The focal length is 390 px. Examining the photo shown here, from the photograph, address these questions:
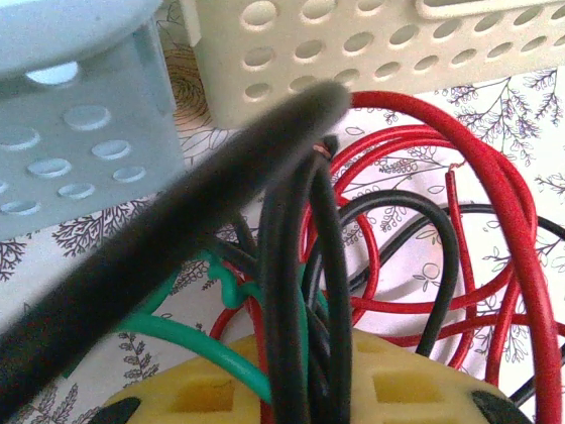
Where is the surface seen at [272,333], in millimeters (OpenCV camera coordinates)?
(-1, 15, 49)

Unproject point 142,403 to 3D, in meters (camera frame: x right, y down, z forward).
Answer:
(-0.022, 0.031, 0.064)

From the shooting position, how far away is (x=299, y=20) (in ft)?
0.318

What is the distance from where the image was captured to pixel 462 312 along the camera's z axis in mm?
125

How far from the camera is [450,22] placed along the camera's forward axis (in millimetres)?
113

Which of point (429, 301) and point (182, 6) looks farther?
point (429, 301)

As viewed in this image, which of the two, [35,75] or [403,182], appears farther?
[403,182]

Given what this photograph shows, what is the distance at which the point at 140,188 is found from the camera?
0.406 ft

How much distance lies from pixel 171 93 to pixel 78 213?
0.197ft

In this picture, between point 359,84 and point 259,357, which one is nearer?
point 259,357

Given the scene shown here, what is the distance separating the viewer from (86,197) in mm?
116

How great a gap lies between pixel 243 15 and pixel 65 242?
0.293 ft

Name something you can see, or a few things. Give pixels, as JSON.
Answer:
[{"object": "black cable", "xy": [284, 268]}, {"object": "green cable", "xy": [187, 338]}]

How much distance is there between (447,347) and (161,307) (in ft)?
0.295

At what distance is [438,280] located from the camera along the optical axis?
129mm

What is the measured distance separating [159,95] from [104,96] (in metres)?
0.011

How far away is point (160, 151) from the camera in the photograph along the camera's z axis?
108mm

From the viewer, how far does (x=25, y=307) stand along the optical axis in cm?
12.0
